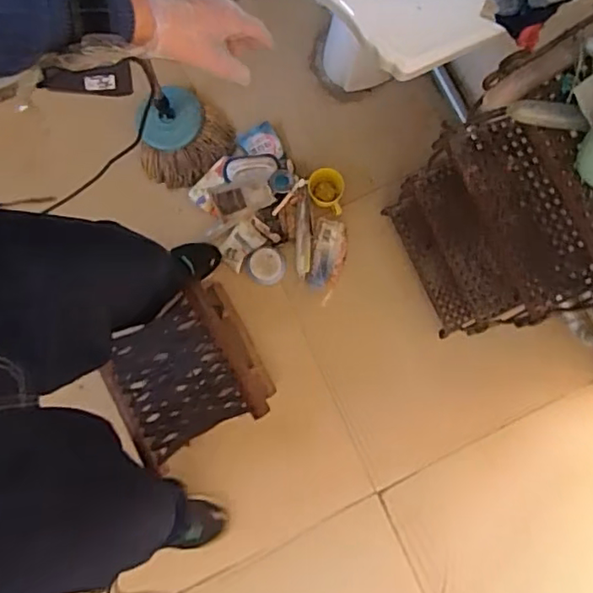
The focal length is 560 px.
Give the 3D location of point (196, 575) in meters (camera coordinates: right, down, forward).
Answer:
(-0.196, 0.529, 1.280)

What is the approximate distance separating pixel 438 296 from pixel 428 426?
0.322m

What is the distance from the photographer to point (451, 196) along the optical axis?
3.473 feet

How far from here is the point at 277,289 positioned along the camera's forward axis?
155.4cm

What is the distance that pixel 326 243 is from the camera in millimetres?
1257

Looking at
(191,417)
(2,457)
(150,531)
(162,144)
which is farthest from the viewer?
(162,144)

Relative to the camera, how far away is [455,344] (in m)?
1.405

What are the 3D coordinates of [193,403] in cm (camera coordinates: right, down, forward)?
(-18.1, 17.0, 107.1)

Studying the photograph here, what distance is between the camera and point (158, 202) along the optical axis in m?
1.309

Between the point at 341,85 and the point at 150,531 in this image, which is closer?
the point at 150,531

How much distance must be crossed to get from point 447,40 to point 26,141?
1115mm

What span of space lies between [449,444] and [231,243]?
0.655m

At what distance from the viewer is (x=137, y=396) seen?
42.01 inches

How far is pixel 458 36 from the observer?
0.622 m

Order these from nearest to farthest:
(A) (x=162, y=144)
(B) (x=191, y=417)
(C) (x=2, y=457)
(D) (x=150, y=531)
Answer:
(C) (x=2, y=457)
(D) (x=150, y=531)
(B) (x=191, y=417)
(A) (x=162, y=144)

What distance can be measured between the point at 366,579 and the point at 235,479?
0.411 metres

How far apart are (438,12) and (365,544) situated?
4.227ft

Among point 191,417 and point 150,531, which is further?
point 191,417

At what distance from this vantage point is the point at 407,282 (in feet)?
4.787

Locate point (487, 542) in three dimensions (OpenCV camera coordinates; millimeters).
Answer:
(470, 568, 1526)

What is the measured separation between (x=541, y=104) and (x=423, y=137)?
68.9 cm

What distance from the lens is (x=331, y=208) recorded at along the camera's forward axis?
4.067 feet
